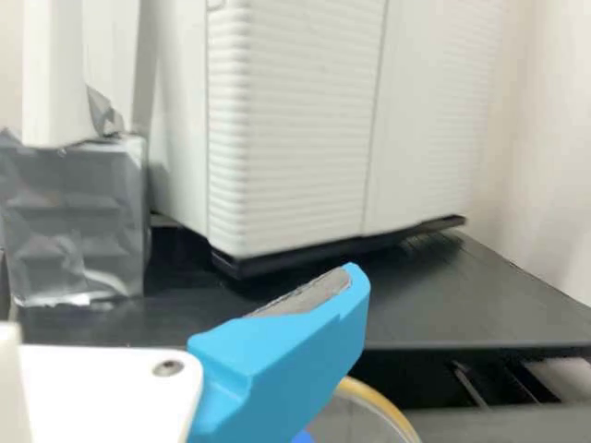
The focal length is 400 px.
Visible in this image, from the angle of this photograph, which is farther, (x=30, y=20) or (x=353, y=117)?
(x=353, y=117)

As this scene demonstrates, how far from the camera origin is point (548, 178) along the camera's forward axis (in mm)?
407

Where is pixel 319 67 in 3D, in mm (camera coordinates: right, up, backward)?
(14, 107, -280)

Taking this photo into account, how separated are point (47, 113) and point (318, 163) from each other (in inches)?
6.98

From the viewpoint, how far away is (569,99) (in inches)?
15.10

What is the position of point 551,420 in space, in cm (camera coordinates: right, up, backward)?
(11.8, -9.3, -19.0)

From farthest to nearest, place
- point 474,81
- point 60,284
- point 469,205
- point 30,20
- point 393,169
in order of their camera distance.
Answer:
point 469,205
point 474,81
point 393,169
point 60,284
point 30,20

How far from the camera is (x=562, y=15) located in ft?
1.281

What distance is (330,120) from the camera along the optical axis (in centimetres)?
29.7

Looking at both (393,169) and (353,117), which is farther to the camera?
(393,169)

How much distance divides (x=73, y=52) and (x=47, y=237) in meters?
0.128

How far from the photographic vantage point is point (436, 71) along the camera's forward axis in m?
0.357

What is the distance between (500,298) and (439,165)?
0.453 ft

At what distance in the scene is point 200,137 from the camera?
294 mm

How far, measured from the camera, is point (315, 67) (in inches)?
10.96

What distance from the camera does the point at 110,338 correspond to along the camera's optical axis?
256 millimetres

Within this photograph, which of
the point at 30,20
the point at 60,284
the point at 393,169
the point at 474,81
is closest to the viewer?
the point at 30,20

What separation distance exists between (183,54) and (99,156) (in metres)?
0.096

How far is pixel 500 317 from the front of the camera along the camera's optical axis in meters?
0.292

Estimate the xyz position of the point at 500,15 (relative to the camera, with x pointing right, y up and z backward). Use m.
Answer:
(0.199, 0.204, -0.403)

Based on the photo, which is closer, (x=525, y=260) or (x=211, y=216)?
(x=211, y=216)

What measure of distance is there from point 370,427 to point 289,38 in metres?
0.229

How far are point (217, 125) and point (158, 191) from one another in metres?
0.126
